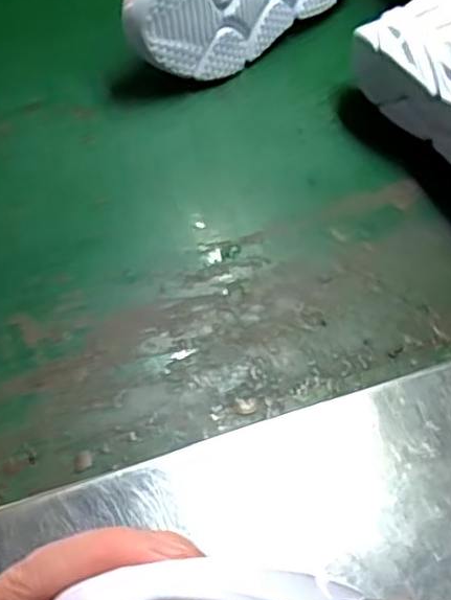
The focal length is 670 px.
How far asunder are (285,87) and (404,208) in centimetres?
14.4

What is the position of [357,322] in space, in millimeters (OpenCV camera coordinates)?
(89, 17, 470)

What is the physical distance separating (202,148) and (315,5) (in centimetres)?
17.2

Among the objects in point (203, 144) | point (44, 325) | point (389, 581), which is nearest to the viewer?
point (389, 581)

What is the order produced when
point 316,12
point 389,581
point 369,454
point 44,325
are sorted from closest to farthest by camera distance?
point 389,581 < point 369,454 < point 44,325 < point 316,12

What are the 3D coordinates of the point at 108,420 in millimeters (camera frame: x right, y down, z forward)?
(-73, 75, 406)

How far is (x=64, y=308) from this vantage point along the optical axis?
17.55 inches

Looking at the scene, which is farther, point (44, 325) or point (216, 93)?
point (216, 93)

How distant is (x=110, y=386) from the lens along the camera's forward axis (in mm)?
419

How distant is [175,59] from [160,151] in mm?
69

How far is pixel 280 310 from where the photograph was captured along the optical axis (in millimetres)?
469

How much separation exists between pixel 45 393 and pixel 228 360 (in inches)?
4.73

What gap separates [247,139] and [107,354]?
221 millimetres

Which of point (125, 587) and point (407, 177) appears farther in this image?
point (407, 177)

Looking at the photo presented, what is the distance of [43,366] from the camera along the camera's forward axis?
420 mm

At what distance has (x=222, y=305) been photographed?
18.19 inches

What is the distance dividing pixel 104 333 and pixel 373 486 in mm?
193

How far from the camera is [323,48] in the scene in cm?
60.7

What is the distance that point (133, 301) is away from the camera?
453 mm

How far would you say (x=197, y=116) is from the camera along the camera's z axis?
56.0 cm

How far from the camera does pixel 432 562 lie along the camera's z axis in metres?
0.356

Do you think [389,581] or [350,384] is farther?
[350,384]

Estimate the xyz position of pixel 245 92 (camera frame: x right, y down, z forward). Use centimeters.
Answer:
(1.4, -16.4, 57.7)
